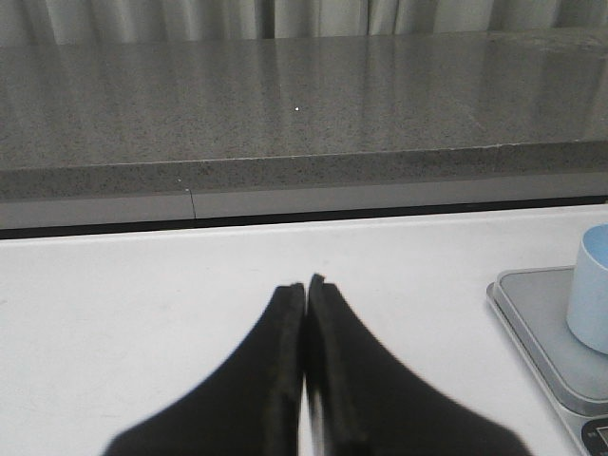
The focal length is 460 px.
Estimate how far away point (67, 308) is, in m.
0.477
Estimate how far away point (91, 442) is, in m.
0.355
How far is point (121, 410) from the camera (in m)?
0.377
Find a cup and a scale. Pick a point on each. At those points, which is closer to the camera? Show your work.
Cup: pixel (587, 306), depth ≈ 35.9 cm
Scale: pixel (528, 298), depth ≈ 42.2 cm
Comparison: 35.9 < 42.2
Closer: cup
